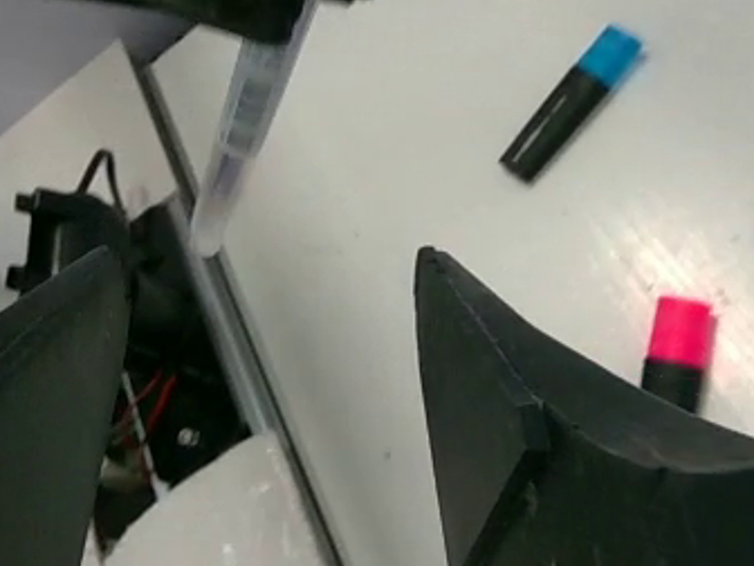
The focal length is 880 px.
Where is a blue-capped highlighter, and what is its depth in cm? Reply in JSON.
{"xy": [609, 59], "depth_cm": 50.9}
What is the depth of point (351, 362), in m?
0.527
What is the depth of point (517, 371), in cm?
9.1
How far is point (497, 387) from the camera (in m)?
0.087
